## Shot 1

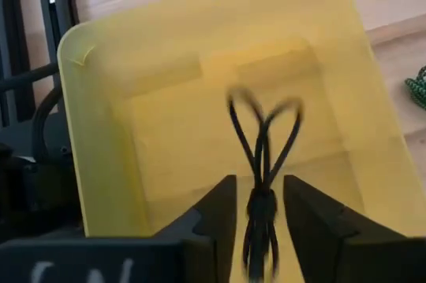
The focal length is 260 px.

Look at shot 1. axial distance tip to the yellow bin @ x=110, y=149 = 8.5 cm
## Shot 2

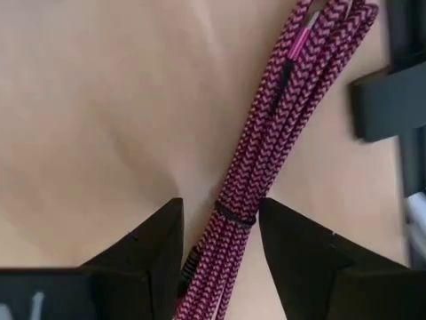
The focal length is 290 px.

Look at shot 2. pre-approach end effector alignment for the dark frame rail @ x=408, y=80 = Right: 7.4 cm, then up: 4.7 cm
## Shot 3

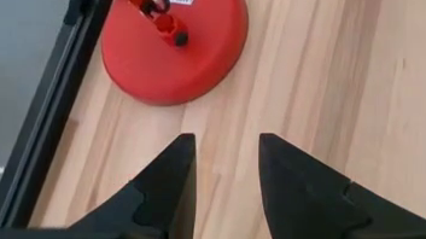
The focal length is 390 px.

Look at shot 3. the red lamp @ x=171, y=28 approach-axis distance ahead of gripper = 23.1 cm
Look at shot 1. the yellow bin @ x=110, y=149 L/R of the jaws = Left
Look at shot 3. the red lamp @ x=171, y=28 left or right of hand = Left
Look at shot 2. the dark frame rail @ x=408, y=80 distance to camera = 11.4 cm
